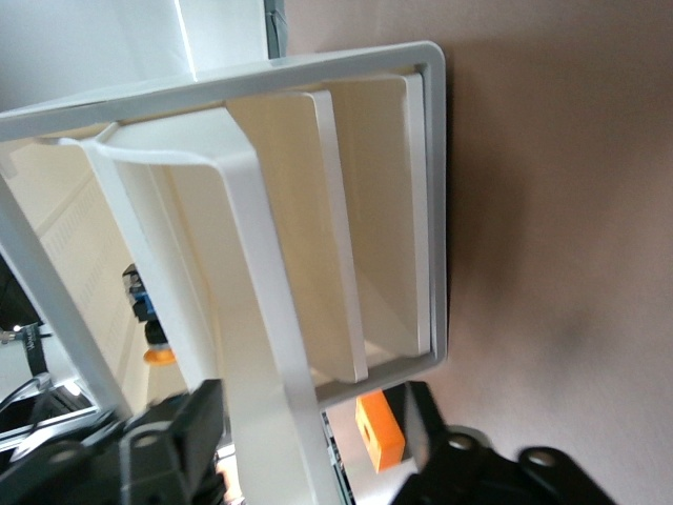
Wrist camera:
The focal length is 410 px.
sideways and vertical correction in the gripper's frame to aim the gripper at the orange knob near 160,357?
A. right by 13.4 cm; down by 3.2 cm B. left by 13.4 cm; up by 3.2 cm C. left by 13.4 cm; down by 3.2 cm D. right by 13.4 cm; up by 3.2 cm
C. left by 13.4 cm; down by 3.2 cm
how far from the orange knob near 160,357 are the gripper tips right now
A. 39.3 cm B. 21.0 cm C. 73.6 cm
B. 21.0 cm
